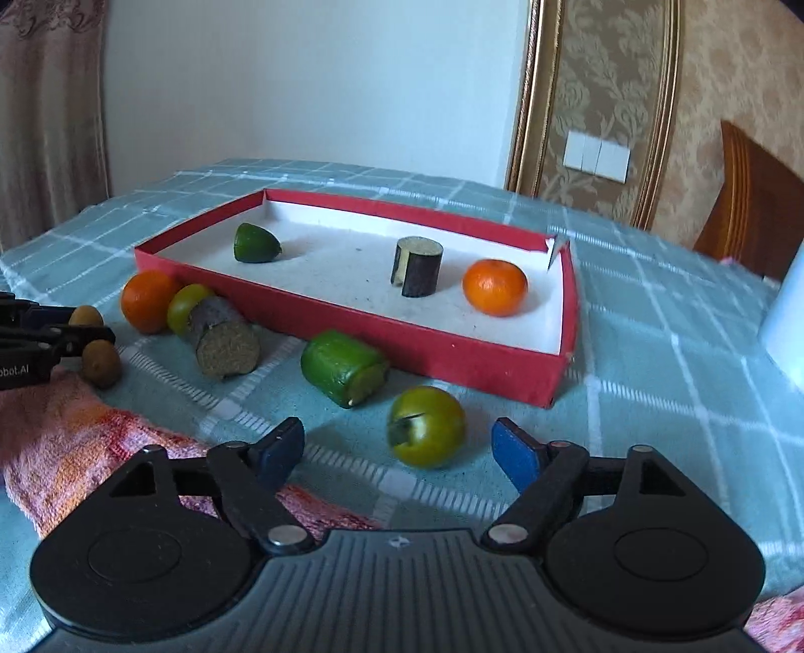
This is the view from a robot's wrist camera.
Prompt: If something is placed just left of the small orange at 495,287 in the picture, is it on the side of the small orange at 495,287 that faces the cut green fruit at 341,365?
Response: yes

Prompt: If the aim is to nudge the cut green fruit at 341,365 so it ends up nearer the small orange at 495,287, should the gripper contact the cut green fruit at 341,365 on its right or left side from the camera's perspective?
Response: left

